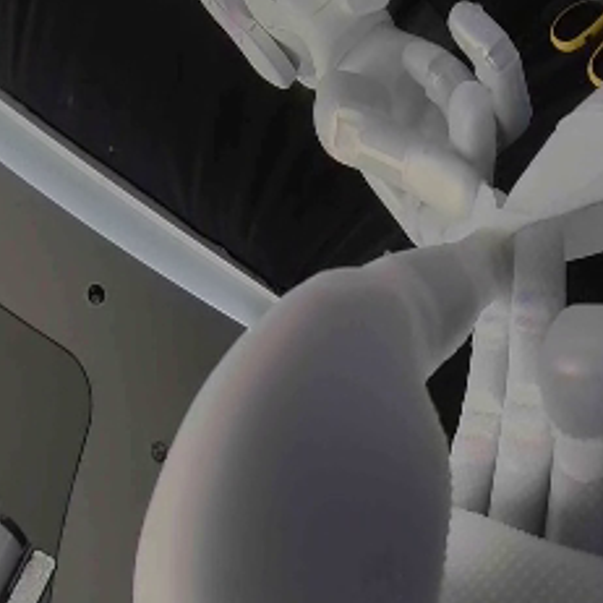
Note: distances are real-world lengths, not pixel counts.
Q1. Give an estimate of the distance between the point at (x=168, y=131) and the point at (x=157, y=123). Answer in a sentence.
A1. A straight line from the point at (x=168, y=131) to the point at (x=157, y=123) would be 0.05m long.

Q2. From the camera, how far is the point at (x=176, y=157)? Answer in a sentence.
A2. The image puts the point at (x=176, y=157) at a depth of 1.51m.

Q3. From this vantage point, how far off is the point at (x=184, y=251)? Answer in a sentence.
A3. The range from the camera to the point at (x=184, y=251) is 1.77m.

Q4. Does the point at (x=157, y=123) appear deeper in the image than the point at (x=139, y=249)? (yes/no)
A4. No

Q5. In the actual world, the point at (x=176, y=157) is how far from the point at (x=129, y=552)? Answer in a sentence.
A5. The point at (x=176, y=157) and the point at (x=129, y=552) sit about 1.22m from each other.

Q6. I'd like to know which is nearer the camera: the point at (x=168, y=131) or the point at (x=129, y=552). Answer in a sentence.
A6. Looking at the point at (x=168, y=131) and the point at (x=129, y=552), the camera sits closer to the point at (x=129, y=552).

Q7. what is distance of the point at (x=168, y=126) to the camera
Answer in a sentence.
A7. From the lens, the point at (x=168, y=126) is about 1.39m away.

Q8. dist the point at (x=168, y=126) to the point at (x=184, y=251)? Answer in a sentence.
A8. Taking depth into account, the point at (x=168, y=126) and the point at (x=184, y=251) are 0.53m apart.

